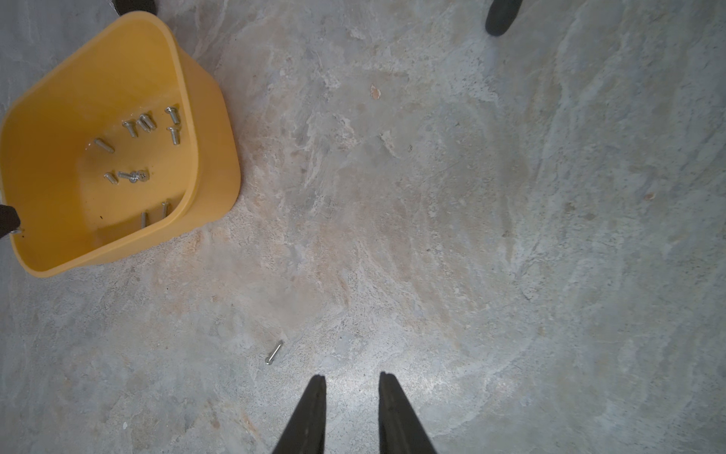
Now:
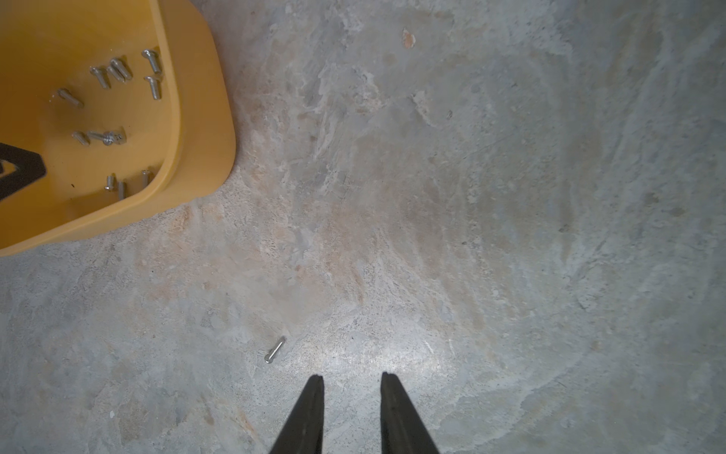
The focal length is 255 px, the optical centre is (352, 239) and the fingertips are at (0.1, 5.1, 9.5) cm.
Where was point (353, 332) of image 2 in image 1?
[341, 332]
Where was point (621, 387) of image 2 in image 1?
[565, 365]
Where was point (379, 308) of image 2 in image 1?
[362, 309]
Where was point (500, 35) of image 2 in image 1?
[443, 88]
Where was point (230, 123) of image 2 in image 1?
[236, 160]
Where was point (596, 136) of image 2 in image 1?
[523, 160]
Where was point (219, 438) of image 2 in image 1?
[223, 441]
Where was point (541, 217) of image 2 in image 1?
[487, 225]
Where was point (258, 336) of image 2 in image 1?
[259, 341]
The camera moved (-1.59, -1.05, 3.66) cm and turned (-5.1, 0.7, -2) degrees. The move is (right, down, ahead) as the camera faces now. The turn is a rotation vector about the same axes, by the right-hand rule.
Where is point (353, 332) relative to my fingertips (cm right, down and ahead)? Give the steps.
In image 1: (341, 332)
Lens distortion: small
Without the rotation = (341, 332) rotated by (5.1, -0.7, 2) degrees = (335, 307)
Disparity in y = 307 - 332 = -25 px
Pixels from centre = 307 - 239 = 68 px
Depth = (focal length * move down - pixels from centre * move ahead) / disparity = (255 * (-1.05) - 68 * 3.66) / (-25) = (-267.75 - 248.88) / (-25) = -516.63 / (-25) = 20.7 cm
Right of the camera: about 0.1 cm
Down from the camera: about 7.0 cm
From the fingertips = (right, down, depth) - fingertips = (0.1, 7.0, 20.7) - (0.1, 5.1, 9.5) = (0.0, 1.9, 11.2) cm
Would closing now pinch that exact spot? no
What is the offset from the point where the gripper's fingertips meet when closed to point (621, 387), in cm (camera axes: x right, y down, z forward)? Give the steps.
In image 1: (565, 365)
Lens distortion: small
Without the rotation = (565, 365) rotated by (5.1, -0.7, 2) degrees = (548, 344)
Disparity in x = 548 - 621 = -73 px
Pixels from centre = 548 - 352 = 196 px
Depth = (focal length * move right - pixels from centre * move ahead) / disparity = (255 * (-1.59) - 196 * 3.66) / (-73) = (-405.45 - 717.36) / (-73) = -1122.81 / (-73) = 15.4 cm
Right of the camera: about 16.4 cm
Down from the camera: about 8.3 cm
From the fingertips = (right, down, depth) - fingertips = (16.4, 8.3, 15.4) - (0.1, 5.1, 9.5) = (16.3, 3.2, 5.9) cm
Would closing now pinch that exact spot? no
